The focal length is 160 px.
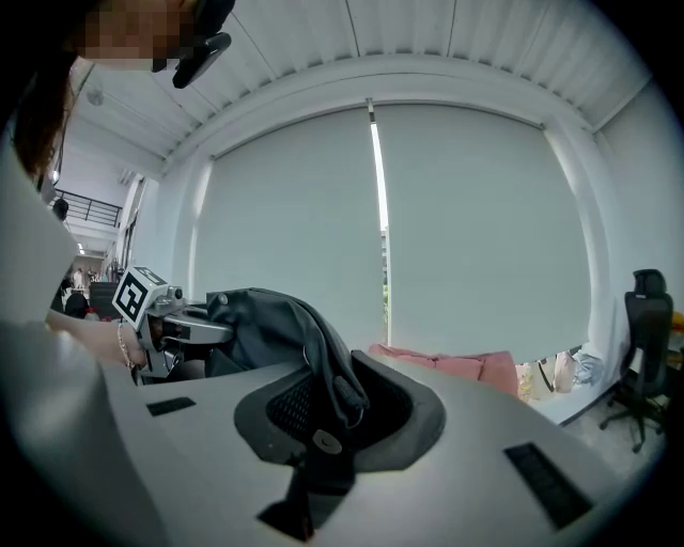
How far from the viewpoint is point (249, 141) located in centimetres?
118.6

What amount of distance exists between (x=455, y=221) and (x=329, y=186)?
805mm

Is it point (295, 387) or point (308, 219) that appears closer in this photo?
point (295, 387)

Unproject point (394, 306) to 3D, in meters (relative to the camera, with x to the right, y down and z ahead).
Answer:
(0.287, 0.188, 0.853)

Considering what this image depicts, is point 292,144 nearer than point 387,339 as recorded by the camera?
No

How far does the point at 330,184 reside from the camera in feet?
3.201

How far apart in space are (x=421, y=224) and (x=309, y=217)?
685mm

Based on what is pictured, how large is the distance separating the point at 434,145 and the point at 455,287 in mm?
955

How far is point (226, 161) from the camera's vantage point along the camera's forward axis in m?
1.240

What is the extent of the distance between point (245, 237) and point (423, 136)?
1505 mm

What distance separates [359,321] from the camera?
2.935 feet

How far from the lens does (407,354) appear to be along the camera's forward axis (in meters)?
0.697

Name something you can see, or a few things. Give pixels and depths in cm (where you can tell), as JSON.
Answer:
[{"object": "pink seat", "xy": [449, 363], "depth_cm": 56.7}, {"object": "black office chair", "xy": [640, 353]}]

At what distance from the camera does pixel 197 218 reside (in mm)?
1246

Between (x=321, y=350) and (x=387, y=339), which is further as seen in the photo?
(x=387, y=339)

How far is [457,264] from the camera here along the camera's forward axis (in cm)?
78.2

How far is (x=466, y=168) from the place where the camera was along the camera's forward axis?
791mm

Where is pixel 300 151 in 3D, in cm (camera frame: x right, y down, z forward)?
(-31.9, -92.5, 104.3)
